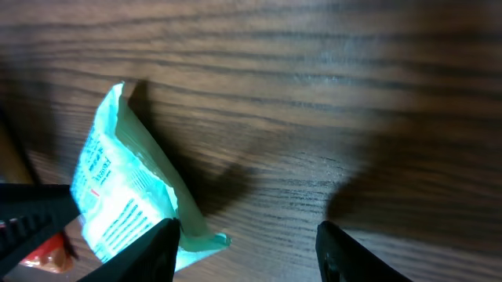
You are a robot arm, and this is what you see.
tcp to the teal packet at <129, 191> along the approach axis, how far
roughly 18mm
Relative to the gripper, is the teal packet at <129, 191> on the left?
yes
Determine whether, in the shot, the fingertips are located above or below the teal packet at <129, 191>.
below
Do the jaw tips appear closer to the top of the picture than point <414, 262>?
yes
